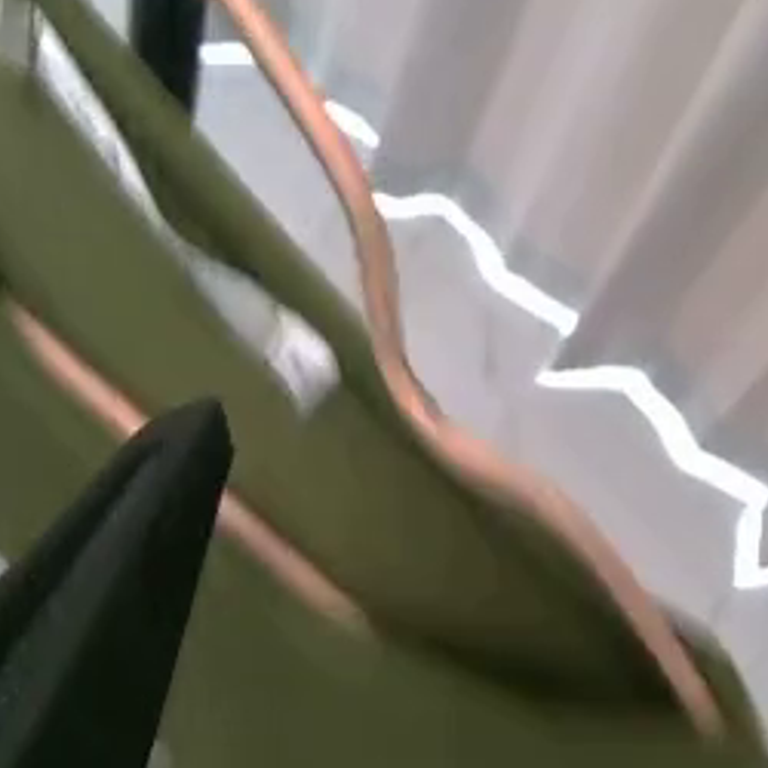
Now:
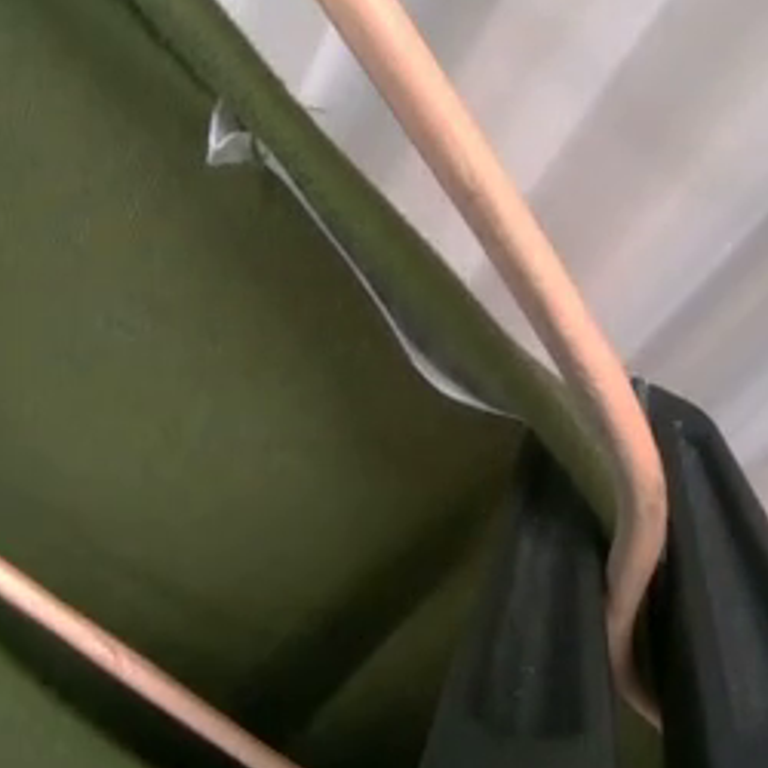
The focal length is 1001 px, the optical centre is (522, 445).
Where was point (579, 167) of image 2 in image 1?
out of view
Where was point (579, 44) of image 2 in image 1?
out of view
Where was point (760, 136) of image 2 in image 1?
out of view
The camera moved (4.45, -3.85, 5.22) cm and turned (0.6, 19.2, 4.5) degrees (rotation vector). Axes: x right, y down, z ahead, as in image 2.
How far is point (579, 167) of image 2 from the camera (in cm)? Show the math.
In image 1: out of view, so can't triangulate
Depth by eye ≈ 103.6 cm
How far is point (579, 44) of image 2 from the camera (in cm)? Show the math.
In image 1: out of view, so can't triangulate
Depth by eye ≈ 97.0 cm
